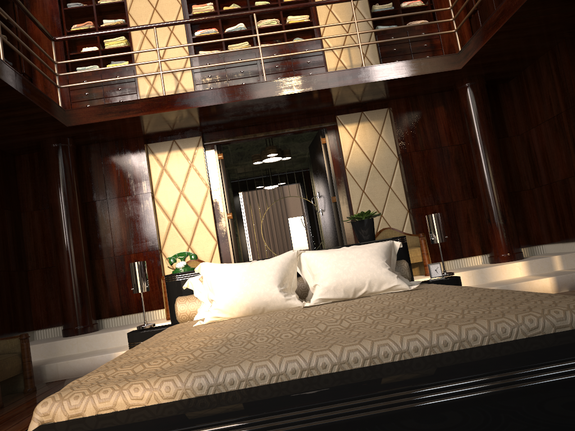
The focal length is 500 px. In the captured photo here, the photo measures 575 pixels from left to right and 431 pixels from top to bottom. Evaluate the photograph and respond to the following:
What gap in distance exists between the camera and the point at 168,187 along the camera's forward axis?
535 centimetres

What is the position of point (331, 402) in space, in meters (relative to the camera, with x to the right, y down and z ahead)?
(0.08, 0.35, 0.93)

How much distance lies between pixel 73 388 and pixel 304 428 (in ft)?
2.05

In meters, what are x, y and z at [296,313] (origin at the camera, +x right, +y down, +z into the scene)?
(0.03, 0.39, 1.95)

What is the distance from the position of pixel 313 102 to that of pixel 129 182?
2.09m

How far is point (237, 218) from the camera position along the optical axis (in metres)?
7.26

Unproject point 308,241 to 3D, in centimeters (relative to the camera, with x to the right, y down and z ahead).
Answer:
(31, 37, 727)

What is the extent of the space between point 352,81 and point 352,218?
206cm

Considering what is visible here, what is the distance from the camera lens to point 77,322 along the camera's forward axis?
4698 millimetres

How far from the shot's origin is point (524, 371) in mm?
948

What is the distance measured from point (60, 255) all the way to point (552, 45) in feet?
16.5

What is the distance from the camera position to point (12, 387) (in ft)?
12.0

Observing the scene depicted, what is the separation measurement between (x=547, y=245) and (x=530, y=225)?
0.27m

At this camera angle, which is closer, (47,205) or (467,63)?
(467,63)

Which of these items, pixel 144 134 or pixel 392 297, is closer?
pixel 392 297

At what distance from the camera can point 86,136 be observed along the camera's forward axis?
5.00m

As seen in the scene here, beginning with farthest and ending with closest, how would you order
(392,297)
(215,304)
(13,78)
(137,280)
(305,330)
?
(13,78) → (137,280) → (215,304) → (392,297) → (305,330)

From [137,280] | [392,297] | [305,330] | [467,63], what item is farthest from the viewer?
[467,63]

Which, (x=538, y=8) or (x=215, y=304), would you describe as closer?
(x=215, y=304)

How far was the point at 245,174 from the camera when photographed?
735cm

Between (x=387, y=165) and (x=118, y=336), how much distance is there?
3.24m

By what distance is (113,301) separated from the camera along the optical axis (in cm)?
510

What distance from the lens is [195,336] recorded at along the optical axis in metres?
1.82
